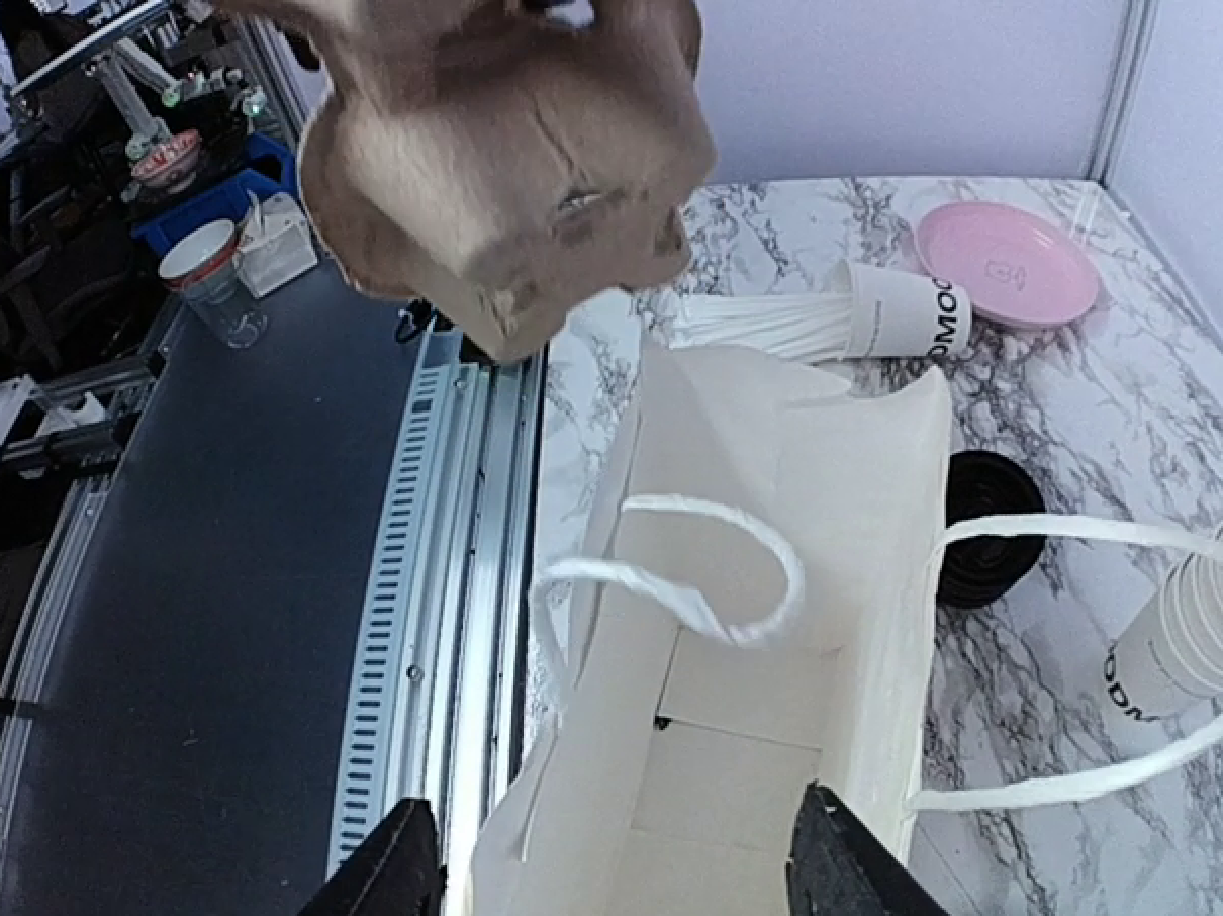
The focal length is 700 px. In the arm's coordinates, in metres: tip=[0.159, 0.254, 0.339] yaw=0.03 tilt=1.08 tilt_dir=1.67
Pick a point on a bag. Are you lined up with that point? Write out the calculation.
Bag: pixel (742, 662)
Going straight down, the gripper lands at: (682, 896)
Error right in the picture ≈ 0.047 m
Error up in the picture ≈ 0.150 m
Picture right, in the arm's axes = (cos(yaw), sin(yaw)) = (cos(0.03), sin(0.03)) = (1.000, 0.030)
Picture up, in the arm's axes = (-sin(yaw), cos(yaw)) = (-0.030, 1.000)
Move = error right × picture right + error up × picture up = 0.047 × (1.000, 0.030) + 0.150 × (-0.030, 1.000) = (0.043, 0.151) m
New position = tip + move = (0.159, 0.254) + (0.043, 0.151) = (0.202, 0.405) m
Length of the move = √(0.043² + 0.151²) = 0.157 m
Lined up (within 0.02 m)? 0.157 ≥ 0.02, so no
